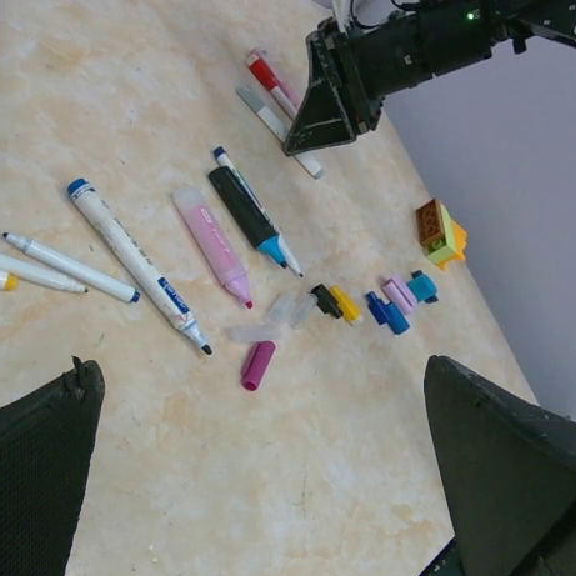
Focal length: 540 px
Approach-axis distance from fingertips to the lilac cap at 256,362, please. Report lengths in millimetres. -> 130 millimetres.
